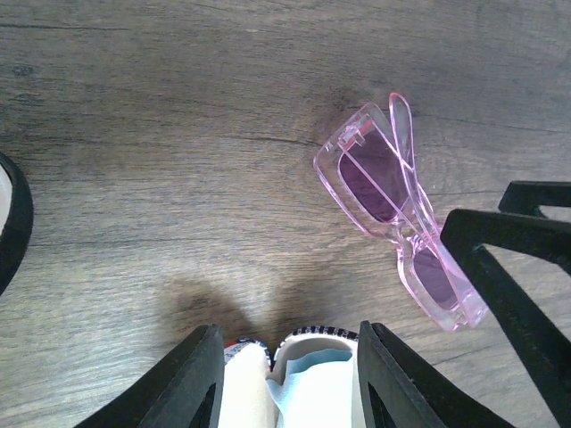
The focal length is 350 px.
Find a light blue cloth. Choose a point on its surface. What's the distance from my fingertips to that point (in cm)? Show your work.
Where the fingertips would meet: pixel (291, 344), depth ≈ 9.5 cm
Light blue cloth: pixel (314, 396), depth ≈ 15.6 cm
Ahead = object depth - fingertip depth = 15.6 - 9.5 = 6.1 cm
Right of the fingertips ≈ 1.1 cm
Down from the fingertips ≈ 4.6 cm
Straight-line distance = √(ahead² + right² + down²) = √(6.1² + 1.1² + 4.6²) = 7.7 cm
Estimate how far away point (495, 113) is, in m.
0.206
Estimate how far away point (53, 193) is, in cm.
12.8
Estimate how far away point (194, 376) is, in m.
0.070
